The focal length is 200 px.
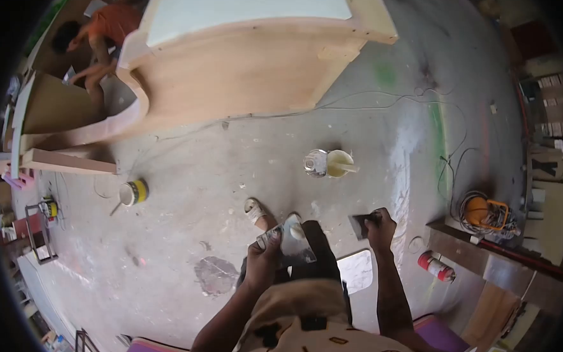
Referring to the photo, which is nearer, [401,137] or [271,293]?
[271,293]

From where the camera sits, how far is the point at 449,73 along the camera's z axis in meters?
1.200

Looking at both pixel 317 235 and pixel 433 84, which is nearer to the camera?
pixel 317 235

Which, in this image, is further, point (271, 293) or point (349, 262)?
point (349, 262)

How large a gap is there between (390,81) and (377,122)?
376mm

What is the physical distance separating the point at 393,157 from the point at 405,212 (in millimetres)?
449

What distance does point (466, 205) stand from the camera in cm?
117.7

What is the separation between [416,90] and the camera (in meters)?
1.222

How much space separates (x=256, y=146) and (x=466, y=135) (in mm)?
1971

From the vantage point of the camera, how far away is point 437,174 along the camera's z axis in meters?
1.263

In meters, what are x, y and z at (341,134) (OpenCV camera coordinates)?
(0.390, -0.279, 1.233)

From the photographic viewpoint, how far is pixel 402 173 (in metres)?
1.269

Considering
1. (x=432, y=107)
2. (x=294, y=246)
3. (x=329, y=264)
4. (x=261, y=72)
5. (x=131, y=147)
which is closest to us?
(x=294, y=246)

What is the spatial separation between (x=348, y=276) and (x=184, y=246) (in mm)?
1200

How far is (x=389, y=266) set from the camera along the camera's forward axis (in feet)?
1.420

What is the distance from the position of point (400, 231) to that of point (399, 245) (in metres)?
0.127

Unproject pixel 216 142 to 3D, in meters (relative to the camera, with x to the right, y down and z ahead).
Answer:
(-0.413, -0.213, 1.186)

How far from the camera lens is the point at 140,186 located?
1152 millimetres

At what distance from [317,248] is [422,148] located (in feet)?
4.138

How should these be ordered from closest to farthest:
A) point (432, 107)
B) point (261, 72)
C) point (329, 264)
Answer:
point (329, 264) → point (261, 72) → point (432, 107)

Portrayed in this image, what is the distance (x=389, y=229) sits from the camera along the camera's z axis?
17.68 inches

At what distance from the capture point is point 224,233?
121.1 centimetres

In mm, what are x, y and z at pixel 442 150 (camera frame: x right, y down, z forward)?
(1376, -229, 1254)
